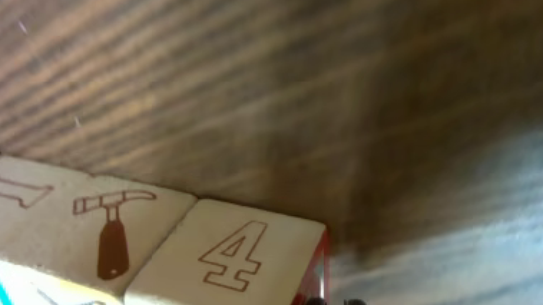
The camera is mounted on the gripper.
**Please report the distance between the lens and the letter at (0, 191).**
119 mm

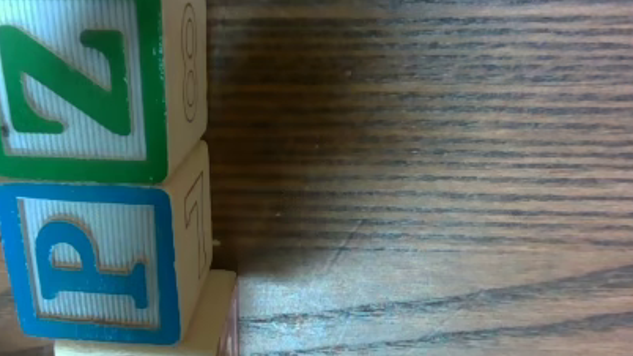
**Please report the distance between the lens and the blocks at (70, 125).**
73 mm

